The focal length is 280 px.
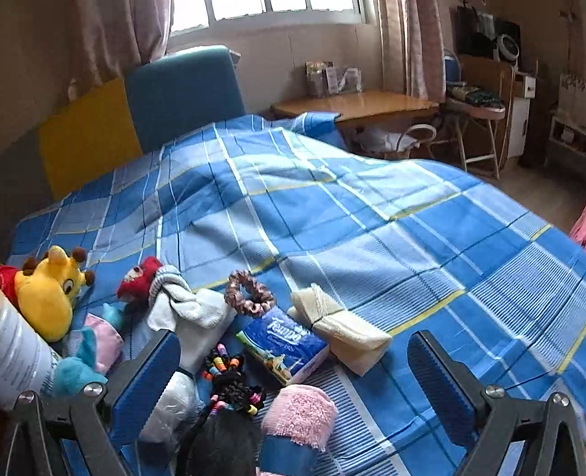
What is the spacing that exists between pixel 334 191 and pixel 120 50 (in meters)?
0.972

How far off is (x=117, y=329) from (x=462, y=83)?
184.6 cm

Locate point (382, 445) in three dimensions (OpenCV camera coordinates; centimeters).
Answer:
(6.8, 15.7, 16.0)

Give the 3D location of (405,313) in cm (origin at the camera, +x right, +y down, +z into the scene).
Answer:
(11.6, 7.8, 26.2)

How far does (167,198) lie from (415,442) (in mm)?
550

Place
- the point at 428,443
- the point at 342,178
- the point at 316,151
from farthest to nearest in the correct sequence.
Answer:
the point at 316,151, the point at 342,178, the point at 428,443

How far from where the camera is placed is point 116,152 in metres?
0.732

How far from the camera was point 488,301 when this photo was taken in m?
0.245

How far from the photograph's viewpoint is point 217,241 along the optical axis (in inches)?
15.78

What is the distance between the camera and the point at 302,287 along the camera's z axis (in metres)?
0.314

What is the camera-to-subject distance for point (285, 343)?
22.9cm

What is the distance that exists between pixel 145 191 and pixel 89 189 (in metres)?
0.302

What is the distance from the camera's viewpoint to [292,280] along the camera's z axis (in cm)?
32.3

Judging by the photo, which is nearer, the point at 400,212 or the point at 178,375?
the point at 178,375

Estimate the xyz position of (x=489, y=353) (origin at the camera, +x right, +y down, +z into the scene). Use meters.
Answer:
(0.188, 0.108, 0.198)

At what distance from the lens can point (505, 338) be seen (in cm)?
20.3

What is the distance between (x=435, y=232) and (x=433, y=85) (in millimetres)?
1261

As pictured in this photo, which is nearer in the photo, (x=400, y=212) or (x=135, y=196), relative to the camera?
(x=400, y=212)

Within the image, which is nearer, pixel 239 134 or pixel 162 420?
pixel 162 420

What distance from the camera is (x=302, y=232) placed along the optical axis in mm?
393

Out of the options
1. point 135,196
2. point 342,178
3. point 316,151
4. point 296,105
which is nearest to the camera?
point 342,178

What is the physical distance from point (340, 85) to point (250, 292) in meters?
1.199

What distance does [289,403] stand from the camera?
0.175m
